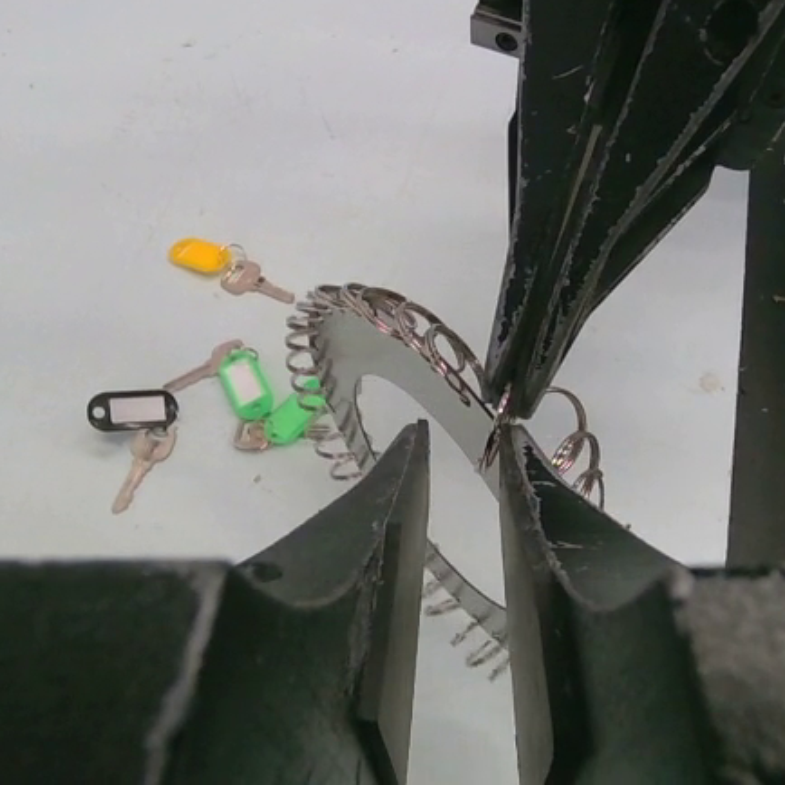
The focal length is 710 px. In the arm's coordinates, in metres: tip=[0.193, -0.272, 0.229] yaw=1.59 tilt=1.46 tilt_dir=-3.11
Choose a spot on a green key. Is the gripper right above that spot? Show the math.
Green key: pixel (243, 378)
Spot straight below the gripper: (503, 647)
Gap right in the picture ≈ -0.147 m
Gap up in the picture ≈ 0.148 m
Picture right, in the arm's axes = (cos(yaw), sin(yaw)) = (cos(1.59), sin(1.59)) = (-0.019, 1.000)
Picture up, in the arm's axes = (-sin(yaw), cos(yaw)) = (-1.000, -0.019)
Move = gap right × picture right + gap up × picture up = -0.147 × (-0.019, 1.000) + 0.148 × (-1.000, -0.019) = (-0.145, -0.150) m
Target = tip + move = (0.193, -0.272) + (-0.145, -0.150) = (0.048, -0.422) m
Length of the move = √((-0.145)² + (-0.150)²) = 0.209 m
Lined up (within 0.02 m)? 0.209 ≥ 0.02, so no
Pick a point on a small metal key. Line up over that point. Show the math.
Small metal key: pixel (151, 445)
Spot straight below the gripper: (503, 647)
Gap right in the picture ≈ -0.196 m
Gap up in the picture ≈ 0.109 m
Picture right, in the arm's axes = (cos(yaw), sin(yaw)) = (cos(1.59), sin(1.59)) = (-0.019, 1.000)
Picture up, in the arm's axes = (-sin(yaw), cos(yaw)) = (-1.000, -0.019)
Move = gap right × picture right + gap up × picture up = -0.196 × (-0.019, 1.000) + 0.109 × (-1.000, -0.019) = (-0.105, -0.198) m
Target = tip + move = (0.193, -0.272) + (-0.105, -0.198) = (0.088, -0.470) m
Length of the move = √((-0.105)² + (-0.198)²) = 0.224 m
Lined up before the move (within 0.02 m)? 0.224 ≥ 0.02, so no
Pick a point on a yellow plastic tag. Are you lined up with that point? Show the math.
Yellow plastic tag: pixel (199, 255)
Spot straight below the gripper: (503, 647)
Gap right in the picture ≈ -0.192 m
Gap up in the picture ≈ 0.243 m
Picture right, in the arm's axes = (cos(yaw), sin(yaw)) = (cos(1.59), sin(1.59)) = (-0.019, 1.000)
Picture up, in the arm's axes = (-sin(yaw), cos(yaw)) = (-1.000, -0.019)
Move = gap right × picture right + gap up × picture up = -0.192 × (-0.019, 1.000) + 0.243 × (-1.000, -0.019) = (-0.239, -0.197) m
Target = tip + move = (0.193, -0.272) + (-0.239, -0.197) = (-0.046, -0.469) m
Length of the move = √((-0.239)² + (-0.197)²) = 0.310 m
Lined up (within 0.02 m)? 0.310 ≥ 0.02, so no
